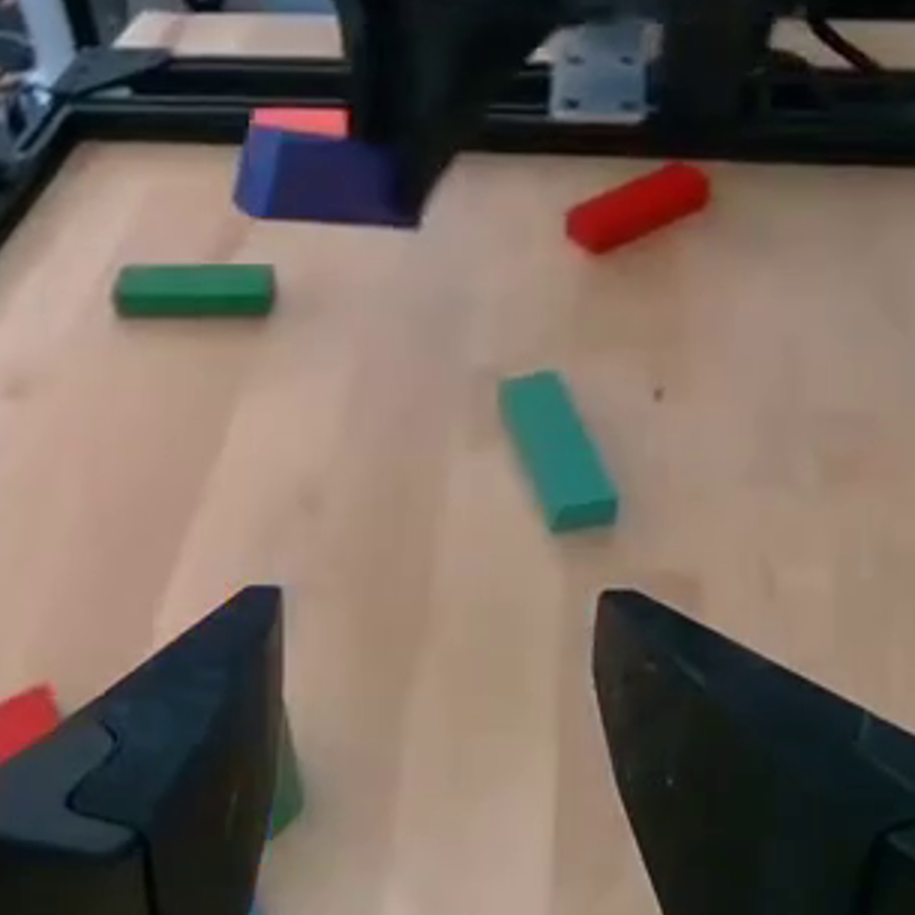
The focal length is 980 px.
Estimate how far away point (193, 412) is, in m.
0.417
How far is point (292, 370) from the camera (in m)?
0.431
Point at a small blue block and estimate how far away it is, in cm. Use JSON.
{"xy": [316, 178], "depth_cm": 30.7}
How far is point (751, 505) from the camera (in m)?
0.363
